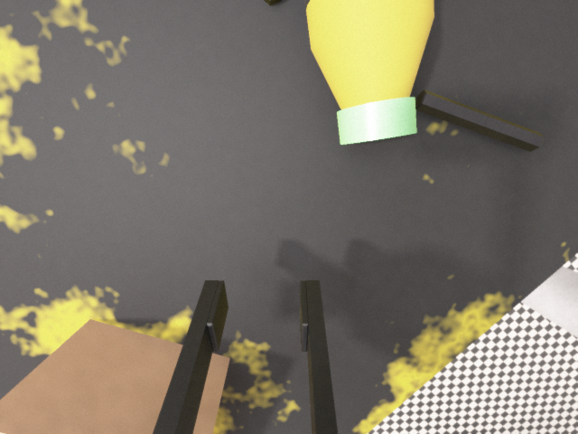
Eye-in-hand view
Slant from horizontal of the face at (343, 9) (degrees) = 38
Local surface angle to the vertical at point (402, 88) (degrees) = 56
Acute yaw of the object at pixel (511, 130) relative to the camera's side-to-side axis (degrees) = 18
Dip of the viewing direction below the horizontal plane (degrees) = 77
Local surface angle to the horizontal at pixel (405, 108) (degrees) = 28
